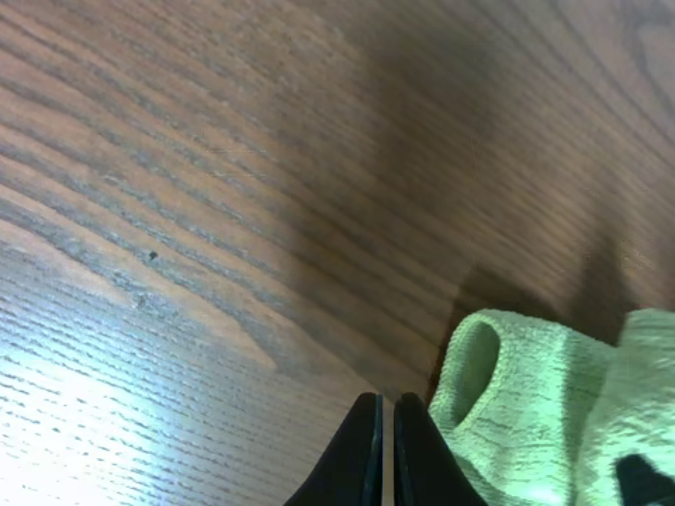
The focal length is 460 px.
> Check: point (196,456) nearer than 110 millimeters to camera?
Nope.
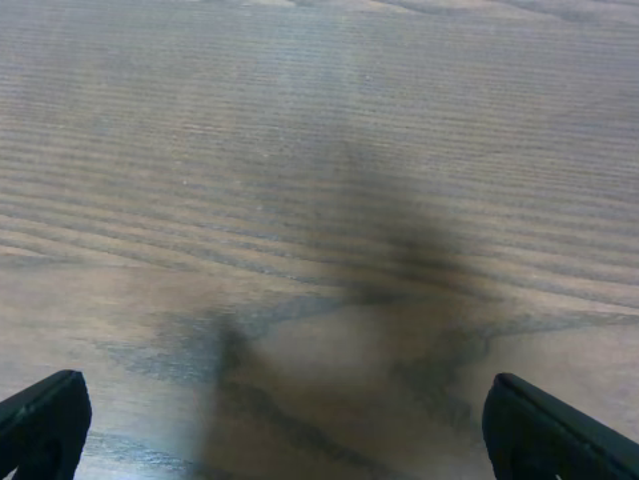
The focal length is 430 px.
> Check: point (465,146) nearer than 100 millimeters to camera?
Nope.
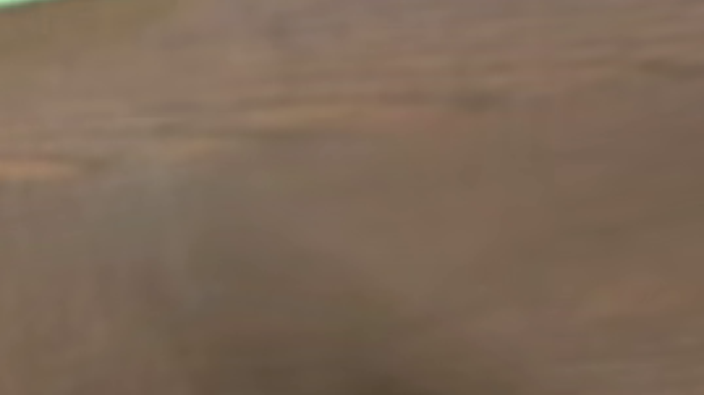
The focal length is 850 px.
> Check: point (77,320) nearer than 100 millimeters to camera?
Nope.
